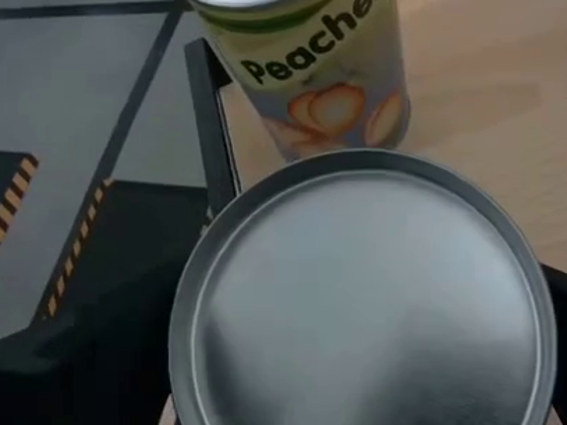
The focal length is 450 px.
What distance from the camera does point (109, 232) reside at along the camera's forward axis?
1538 mm

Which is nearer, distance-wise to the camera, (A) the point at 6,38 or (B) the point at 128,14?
(B) the point at 128,14

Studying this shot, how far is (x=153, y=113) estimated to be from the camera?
1.725 meters

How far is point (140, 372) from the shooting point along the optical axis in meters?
0.080

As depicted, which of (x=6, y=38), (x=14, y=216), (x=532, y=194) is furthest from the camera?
(x=6, y=38)

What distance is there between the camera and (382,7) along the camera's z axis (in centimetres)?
13.9

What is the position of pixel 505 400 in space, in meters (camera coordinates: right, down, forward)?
(0.036, 0.031, 0.071)

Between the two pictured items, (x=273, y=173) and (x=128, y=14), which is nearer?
(x=273, y=173)

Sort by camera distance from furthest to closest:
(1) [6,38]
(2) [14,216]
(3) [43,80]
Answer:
(1) [6,38] → (3) [43,80] → (2) [14,216]

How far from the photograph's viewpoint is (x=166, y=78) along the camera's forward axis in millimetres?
1792

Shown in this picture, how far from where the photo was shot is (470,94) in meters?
0.197

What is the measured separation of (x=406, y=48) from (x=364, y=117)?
75 mm

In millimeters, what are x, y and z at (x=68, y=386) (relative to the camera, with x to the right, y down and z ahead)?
(-28, 23, 62)

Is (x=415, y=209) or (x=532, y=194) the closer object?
(x=415, y=209)

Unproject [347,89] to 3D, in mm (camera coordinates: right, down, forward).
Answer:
(22, -42, 154)

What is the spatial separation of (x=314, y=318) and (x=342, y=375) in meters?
0.011

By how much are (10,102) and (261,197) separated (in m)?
2.302

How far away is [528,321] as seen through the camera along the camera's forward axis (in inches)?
2.87

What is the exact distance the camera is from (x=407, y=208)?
0.086m

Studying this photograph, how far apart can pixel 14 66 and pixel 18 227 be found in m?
0.901

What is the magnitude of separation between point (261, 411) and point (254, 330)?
0.046 feet

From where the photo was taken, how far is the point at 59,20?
2.185m

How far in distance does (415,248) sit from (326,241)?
1.7 cm
